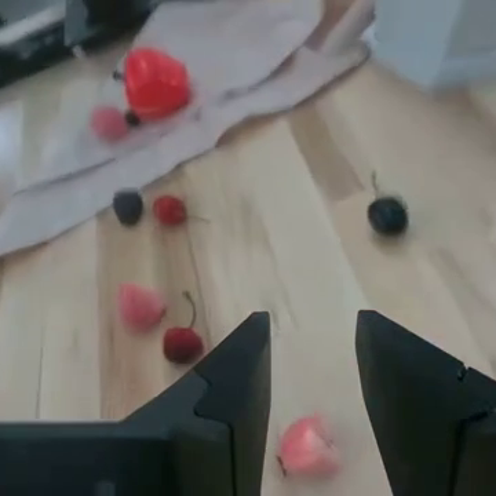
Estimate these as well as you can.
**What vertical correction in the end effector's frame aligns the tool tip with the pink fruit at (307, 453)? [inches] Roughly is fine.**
In the end effector's frame, the vertical correction needed to align with the pink fruit at (307, 453) is 5 in down.

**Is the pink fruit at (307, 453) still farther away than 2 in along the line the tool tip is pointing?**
yes

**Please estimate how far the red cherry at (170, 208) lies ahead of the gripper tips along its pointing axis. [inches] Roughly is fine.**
The red cherry at (170, 208) lies ahead of the gripper tips, along the gripper axis, by 9 in.

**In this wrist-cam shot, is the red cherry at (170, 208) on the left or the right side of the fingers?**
The red cherry at (170, 208) is positioned to the gripper's left.

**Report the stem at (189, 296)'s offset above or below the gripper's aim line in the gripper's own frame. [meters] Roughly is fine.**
For the arm to point straight at the stem at (189, 296), its up/down shift in the end effector's frame is 0.08 m down.

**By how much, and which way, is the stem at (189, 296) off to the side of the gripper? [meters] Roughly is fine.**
The arm's lateral step to align the jaws with the stem at (189, 296) is 0.07 m left.

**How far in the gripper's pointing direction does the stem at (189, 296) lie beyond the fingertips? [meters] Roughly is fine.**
The approach depth from the fingertips to the stem at (189, 296) is about 0.18 m.

